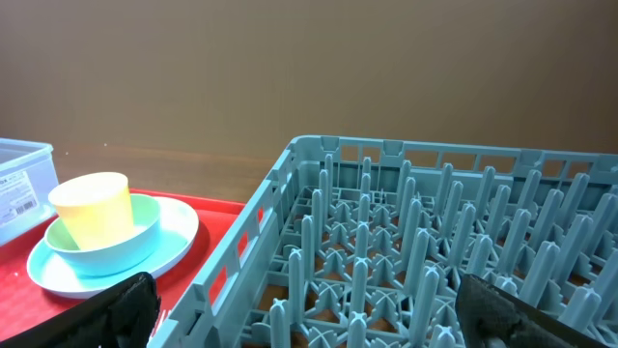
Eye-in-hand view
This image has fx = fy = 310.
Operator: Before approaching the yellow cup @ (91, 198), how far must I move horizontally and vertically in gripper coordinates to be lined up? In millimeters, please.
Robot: Left: 228 mm / down: 89 mm
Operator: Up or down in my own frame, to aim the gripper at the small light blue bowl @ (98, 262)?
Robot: Down
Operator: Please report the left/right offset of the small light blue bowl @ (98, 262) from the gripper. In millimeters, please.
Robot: Left: 214 mm
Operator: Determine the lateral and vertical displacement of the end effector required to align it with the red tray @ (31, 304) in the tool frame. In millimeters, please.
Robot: Left: 278 mm / down: 180 mm
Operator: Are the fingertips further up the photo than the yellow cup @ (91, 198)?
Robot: No
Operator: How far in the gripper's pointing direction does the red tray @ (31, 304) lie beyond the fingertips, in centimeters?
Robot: About 15.6 cm
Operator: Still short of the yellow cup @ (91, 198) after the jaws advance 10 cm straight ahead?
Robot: Yes
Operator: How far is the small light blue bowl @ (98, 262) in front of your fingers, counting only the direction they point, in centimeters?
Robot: About 17.8 cm
